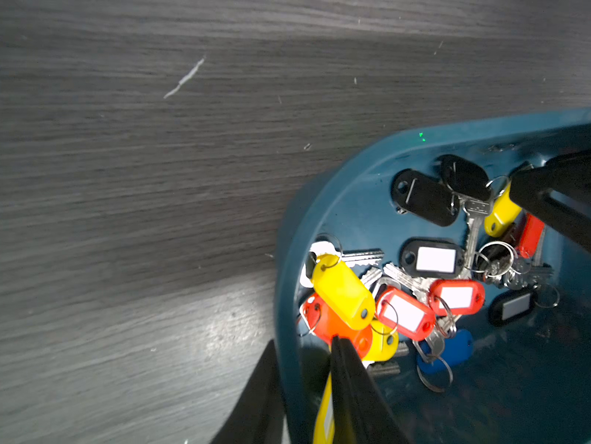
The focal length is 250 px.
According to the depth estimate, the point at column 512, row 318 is seventeen centimetres from the camera.
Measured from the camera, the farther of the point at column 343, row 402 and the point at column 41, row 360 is the point at column 41, row 360.
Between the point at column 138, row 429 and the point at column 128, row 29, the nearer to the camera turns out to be the point at column 128, row 29.
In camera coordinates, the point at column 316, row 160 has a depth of thirteen centimetres.
